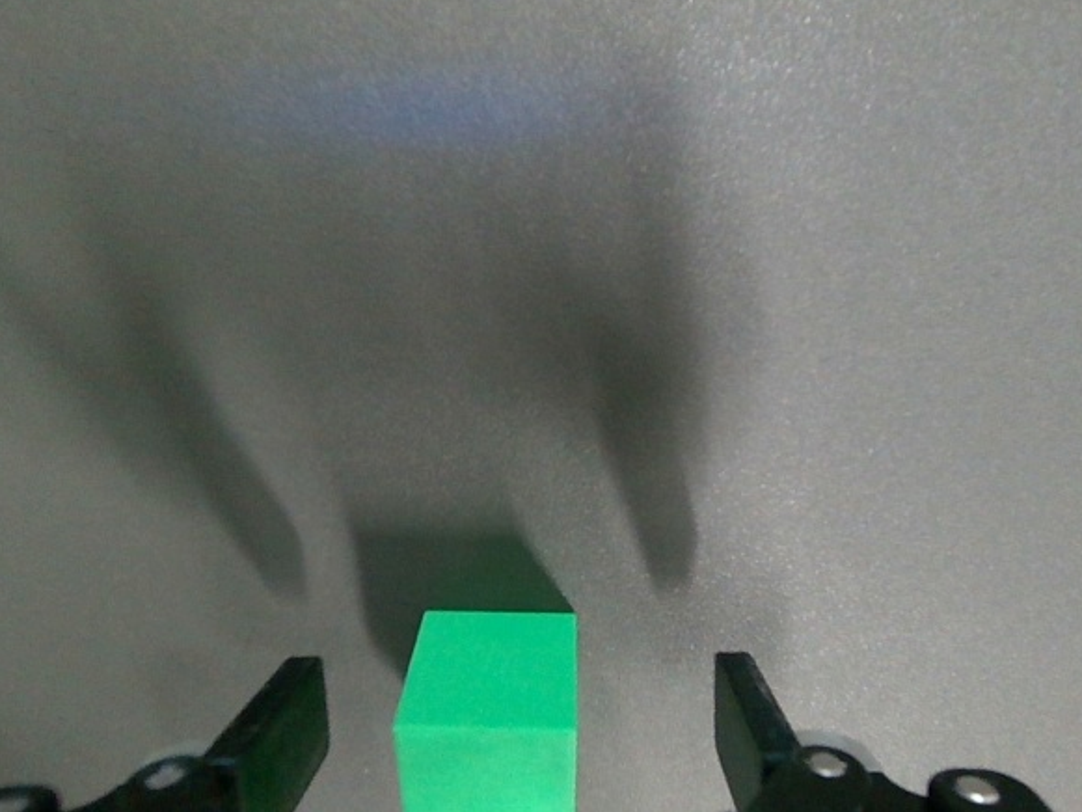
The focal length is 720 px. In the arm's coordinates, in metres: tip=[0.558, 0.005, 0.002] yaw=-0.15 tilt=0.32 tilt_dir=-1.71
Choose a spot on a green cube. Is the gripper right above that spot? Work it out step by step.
Green cube: pixel (485, 729)
Going straight down, the gripper lands at: (522, 707)
Gap right in the picture ~ -0.006 m
Gap up in the picture ~ 0.016 m, ignoring height (the point only appears below the landing spot because of the viewpoint)
Picture right, in the arm's axes = (cos(yaw), sin(yaw)) = (cos(-0.15), sin(-0.15)) = (0.989, -0.149)
Picture up, in the arm's axes = (-sin(yaw), cos(yaw)) = (0.149, 0.989)
Move = gap right * picture right + gap up * picture up = -0.006 * (0.989, -0.149) + 0.016 * (0.149, 0.989) = (-0.004, 0.017) m
Goal = tip + move = (0.558, 0.005) + (-0.004, 0.017) = (0.554, 0.022) m
Length of the move = sqrt((-0.004)**2 + 0.017**2) = 0.017 m
Lined up (within 0.02 m)? 0.017 < 0.02, so yes
